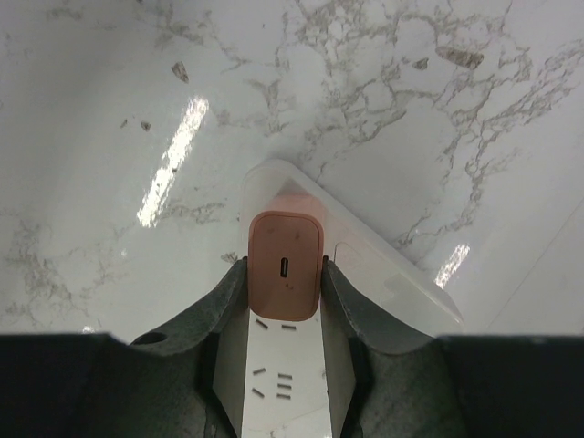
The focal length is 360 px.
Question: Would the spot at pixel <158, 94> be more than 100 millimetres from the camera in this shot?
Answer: Yes

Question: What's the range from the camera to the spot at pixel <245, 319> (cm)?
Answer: 11.0 centimetres

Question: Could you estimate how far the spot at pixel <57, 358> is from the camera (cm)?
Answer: 3.3 centimetres

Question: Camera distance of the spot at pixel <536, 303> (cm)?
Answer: 22.7 centimetres

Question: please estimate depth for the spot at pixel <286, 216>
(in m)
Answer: 0.129 metres

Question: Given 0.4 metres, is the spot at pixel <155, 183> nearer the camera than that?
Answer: Yes

